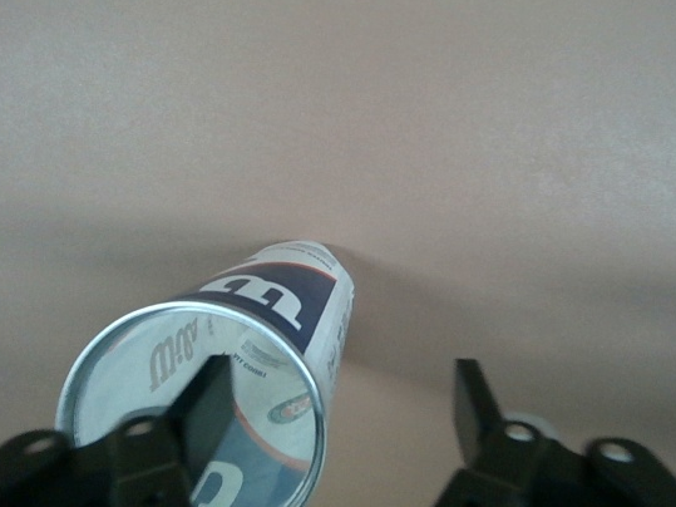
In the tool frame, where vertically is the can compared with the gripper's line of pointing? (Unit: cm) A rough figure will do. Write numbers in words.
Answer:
Up: three centimetres.
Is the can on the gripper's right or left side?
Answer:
Left.
